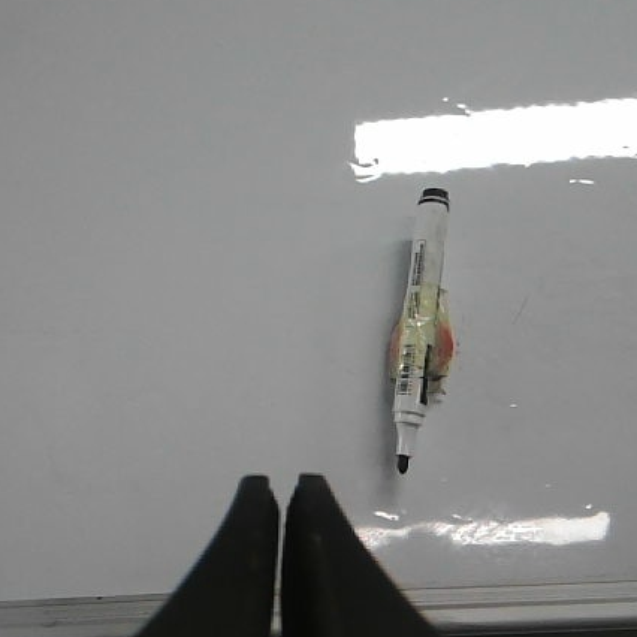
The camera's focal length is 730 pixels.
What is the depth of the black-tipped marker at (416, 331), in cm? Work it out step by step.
True size ≈ 14.1 cm
Opposite edges: (403, 473), (431, 189)
Size in pixels = sqrt((431 - 403)^2 + (473 - 189)^2) = 285 px
Distance from the camera = focal length * true size / size in pixels = 730 * 14.1 / 285 = 36.1 cm
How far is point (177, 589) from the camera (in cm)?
7.9
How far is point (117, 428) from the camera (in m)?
0.35
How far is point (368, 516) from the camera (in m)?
0.33
